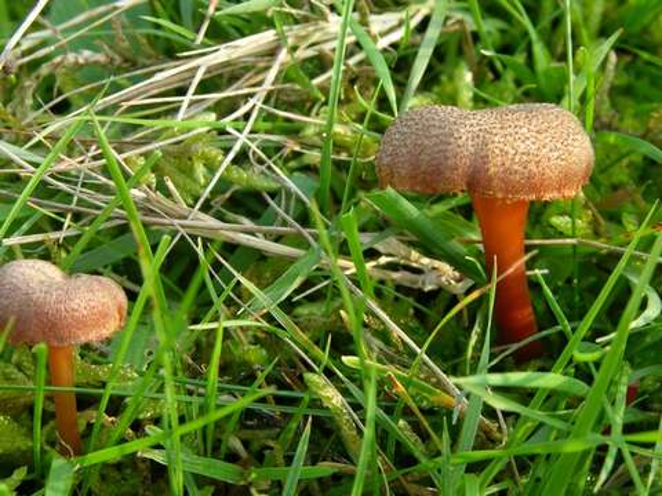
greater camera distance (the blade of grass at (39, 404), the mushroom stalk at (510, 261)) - The mushroom stalk.
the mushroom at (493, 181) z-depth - 8 inches.
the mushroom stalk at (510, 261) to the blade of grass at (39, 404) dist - 3 inches.
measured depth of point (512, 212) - 9 inches.
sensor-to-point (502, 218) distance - 9 inches.
